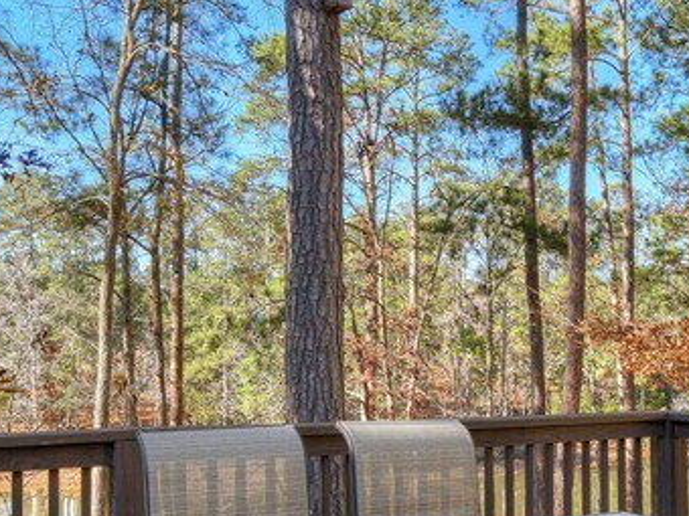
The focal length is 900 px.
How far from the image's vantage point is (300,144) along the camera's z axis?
475 centimetres

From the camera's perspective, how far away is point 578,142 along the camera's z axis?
12.1 metres

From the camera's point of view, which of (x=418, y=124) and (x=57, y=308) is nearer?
(x=418, y=124)

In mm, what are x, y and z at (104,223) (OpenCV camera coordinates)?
(-3819, -532, 14854)

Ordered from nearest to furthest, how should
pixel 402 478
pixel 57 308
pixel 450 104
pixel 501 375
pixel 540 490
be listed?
1. pixel 402 478
2. pixel 540 490
3. pixel 450 104
4. pixel 57 308
5. pixel 501 375

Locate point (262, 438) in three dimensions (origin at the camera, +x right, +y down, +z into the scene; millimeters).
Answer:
(-259, 574, 2856)

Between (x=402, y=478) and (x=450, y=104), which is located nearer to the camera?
(x=402, y=478)

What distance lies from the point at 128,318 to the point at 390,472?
43.0ft

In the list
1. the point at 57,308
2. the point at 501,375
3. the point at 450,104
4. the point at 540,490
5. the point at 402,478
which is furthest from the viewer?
the point at 501,375

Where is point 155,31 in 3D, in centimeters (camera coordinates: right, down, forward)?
(-294, -353, 1466)

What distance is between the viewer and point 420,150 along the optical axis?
1765cm

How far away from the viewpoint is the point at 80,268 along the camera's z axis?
17661 millimetres

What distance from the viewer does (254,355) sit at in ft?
69.6

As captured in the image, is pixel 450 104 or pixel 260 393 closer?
pixel 450 104

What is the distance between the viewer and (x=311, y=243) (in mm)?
4649

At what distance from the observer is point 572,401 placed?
11.9 metres

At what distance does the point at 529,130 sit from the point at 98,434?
11.6 m

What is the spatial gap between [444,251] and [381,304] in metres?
1.75

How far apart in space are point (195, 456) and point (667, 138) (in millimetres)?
15067

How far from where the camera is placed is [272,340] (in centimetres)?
1902

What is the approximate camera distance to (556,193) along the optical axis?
67.2 feet

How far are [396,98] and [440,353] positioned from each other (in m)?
6.75

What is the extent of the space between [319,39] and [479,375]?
19719 mm
